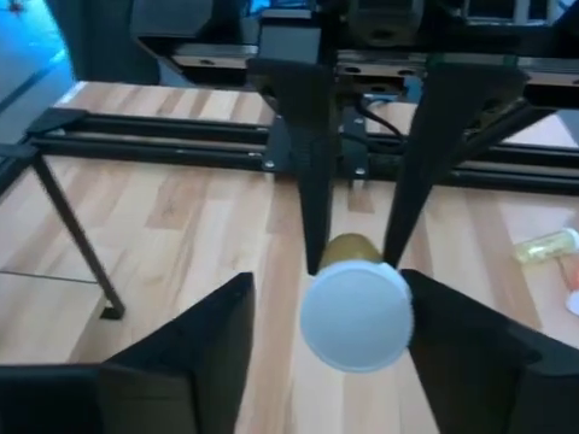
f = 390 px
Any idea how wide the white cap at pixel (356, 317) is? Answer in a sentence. The white cap at pixel (356, 317) is approximately 2.6 centimetres in width.
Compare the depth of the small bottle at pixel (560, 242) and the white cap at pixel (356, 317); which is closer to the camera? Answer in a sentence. Between the white cap at pixel (356, 317) and the small bottle at pixel (560, 242), the nearer to the camera turns out to be the white cap.
